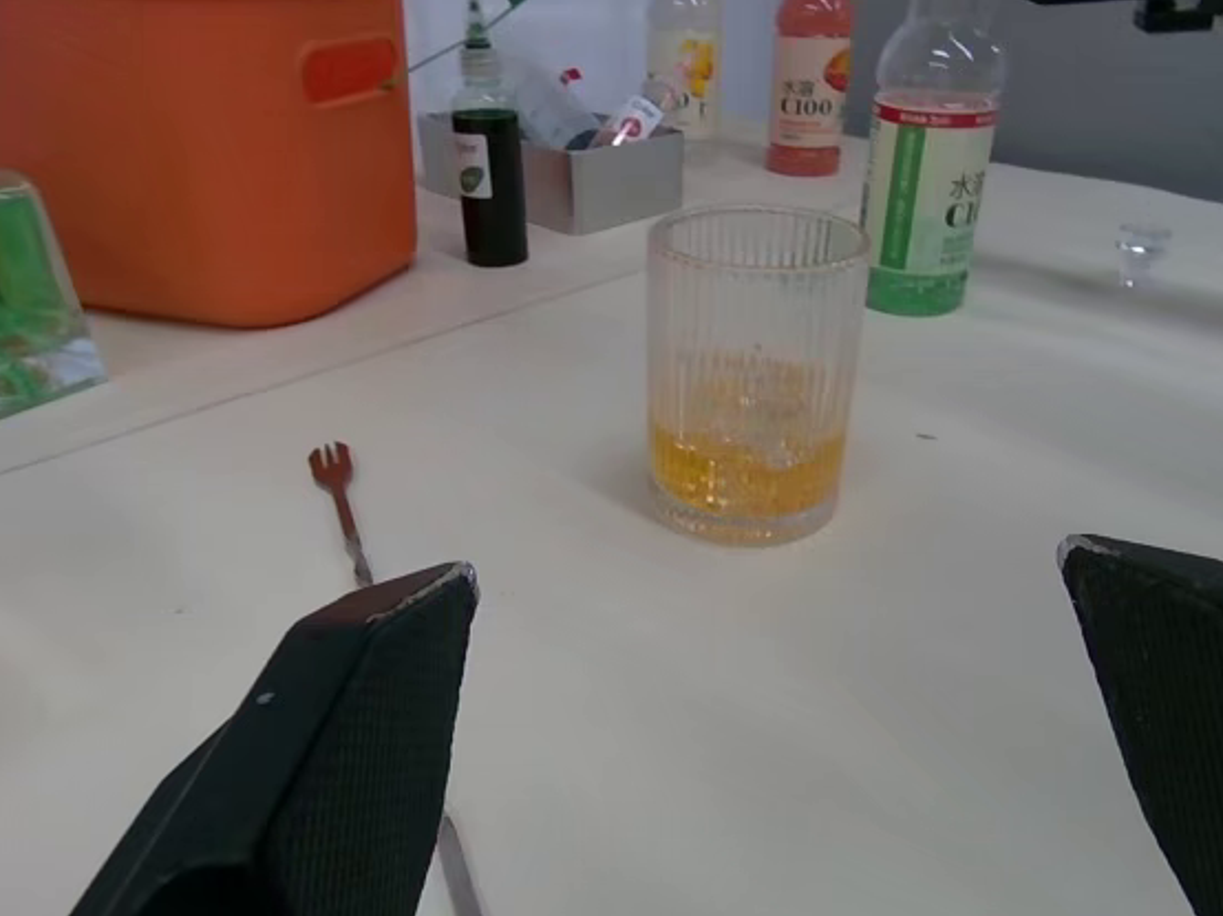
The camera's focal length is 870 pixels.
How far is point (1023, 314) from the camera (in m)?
0.469
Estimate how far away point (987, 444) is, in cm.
34.4
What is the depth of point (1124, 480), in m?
0.323
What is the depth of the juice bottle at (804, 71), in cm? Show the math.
Physical size ≈ 6.0 cm
Opposite edges: (776, 69), (848, 75)
Size in the image = sqrt((848 - 776)^2 + (75 - 69)^2) = 72 px
Depth = focal length * physical size / size in the image = 870 * 6.0 / 72 = 72.5 cm
